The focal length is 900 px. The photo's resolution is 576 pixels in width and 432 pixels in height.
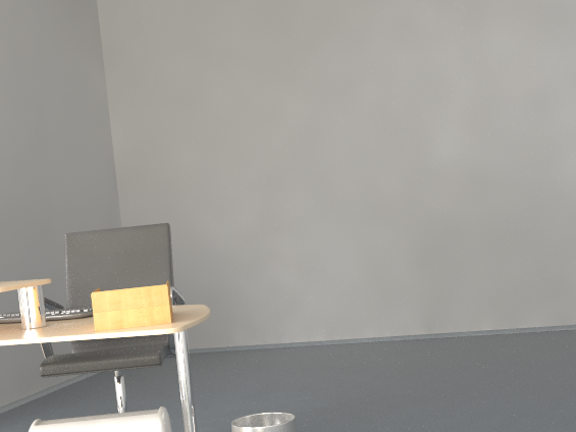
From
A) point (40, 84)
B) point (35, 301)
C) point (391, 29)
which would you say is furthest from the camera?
point (391, 29)

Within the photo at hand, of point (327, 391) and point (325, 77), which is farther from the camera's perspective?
point (325, 77)

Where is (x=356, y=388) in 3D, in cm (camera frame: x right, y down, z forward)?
(39, 99, 516)

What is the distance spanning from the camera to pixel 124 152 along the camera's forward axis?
749 cm

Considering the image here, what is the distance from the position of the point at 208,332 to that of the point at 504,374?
289cm

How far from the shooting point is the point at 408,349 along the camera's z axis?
6404mm

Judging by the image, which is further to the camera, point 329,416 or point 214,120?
point 214,120

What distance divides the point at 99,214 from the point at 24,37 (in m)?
1.52

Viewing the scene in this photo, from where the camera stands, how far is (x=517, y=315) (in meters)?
6.74

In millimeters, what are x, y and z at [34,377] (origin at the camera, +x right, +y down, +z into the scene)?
(-1692, 1076, 5937)

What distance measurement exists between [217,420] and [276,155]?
2.95 metres

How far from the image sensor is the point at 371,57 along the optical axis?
22.9ft

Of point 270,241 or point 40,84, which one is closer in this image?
point 40,84

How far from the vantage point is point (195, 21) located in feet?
24.0

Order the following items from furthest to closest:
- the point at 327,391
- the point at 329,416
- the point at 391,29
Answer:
the point at 391,29
the point at 327,391
the point at 329,416

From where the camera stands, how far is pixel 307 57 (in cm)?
709

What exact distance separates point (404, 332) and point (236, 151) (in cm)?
195

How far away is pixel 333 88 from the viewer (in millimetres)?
7048

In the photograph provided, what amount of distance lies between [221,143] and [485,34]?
2183 mm

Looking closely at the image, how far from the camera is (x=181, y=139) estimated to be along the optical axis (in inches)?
290

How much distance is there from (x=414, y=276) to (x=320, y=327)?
843 mm

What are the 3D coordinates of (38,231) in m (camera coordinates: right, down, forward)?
(-1.72, 0.11, 6.20)

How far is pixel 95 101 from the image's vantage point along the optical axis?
7.29 metres
